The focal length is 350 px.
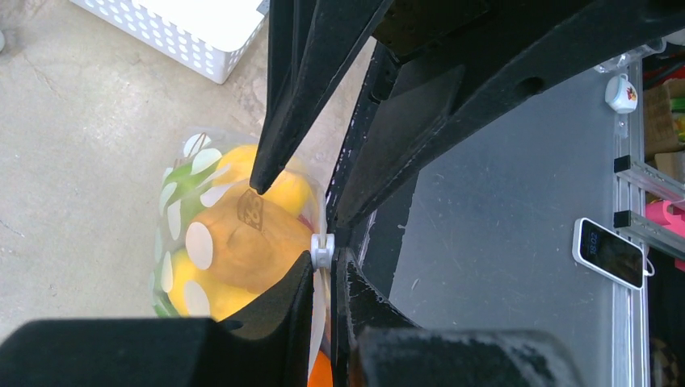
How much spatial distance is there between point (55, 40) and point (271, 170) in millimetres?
406

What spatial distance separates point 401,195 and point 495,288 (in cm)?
18.9

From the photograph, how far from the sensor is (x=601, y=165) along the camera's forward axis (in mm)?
638

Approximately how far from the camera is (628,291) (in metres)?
0.585

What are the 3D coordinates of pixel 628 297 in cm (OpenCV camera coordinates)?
(47.7, 17.1, 58.3)

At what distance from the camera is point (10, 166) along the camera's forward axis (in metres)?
0.322

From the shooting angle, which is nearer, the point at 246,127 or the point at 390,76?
the point at 246,127

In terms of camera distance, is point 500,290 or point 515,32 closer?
point 515,32

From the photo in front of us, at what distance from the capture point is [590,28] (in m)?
0.080

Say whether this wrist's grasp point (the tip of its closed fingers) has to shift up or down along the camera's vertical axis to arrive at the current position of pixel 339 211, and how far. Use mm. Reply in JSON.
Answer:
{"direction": "up", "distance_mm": 18}

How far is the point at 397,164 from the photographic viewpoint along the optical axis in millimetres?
113

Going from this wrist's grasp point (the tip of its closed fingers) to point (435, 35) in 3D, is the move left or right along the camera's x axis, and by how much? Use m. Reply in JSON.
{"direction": "right", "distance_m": 0.040}

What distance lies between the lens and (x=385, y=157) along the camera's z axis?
120mm

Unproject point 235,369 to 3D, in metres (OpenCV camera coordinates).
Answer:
(-0.013, 0.019, 0.038)

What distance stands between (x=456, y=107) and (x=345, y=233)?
333 millimetres

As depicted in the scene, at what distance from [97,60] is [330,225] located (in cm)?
31.4

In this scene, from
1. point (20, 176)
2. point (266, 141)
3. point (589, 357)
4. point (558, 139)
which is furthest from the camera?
point (558, 139)

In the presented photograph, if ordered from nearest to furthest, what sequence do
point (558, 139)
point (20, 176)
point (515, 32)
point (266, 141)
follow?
point (515, 32)
point (266, 141)
point (20, 176)
point (558, 139)

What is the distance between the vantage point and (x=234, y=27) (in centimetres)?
43.6

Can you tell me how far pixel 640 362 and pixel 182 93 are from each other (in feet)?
2.554

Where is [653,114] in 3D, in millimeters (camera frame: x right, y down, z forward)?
(1826, -494, 2053)

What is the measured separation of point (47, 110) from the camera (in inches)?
13.51

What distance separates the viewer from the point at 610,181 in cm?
63.7

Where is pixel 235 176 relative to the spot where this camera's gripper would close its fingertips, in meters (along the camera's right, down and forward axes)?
(-0.065, -0.037, 0.077)

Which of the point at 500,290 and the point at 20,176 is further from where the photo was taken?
the point at 500,290

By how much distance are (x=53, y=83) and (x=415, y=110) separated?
1.343 ft

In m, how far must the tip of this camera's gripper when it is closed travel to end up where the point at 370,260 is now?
0.283
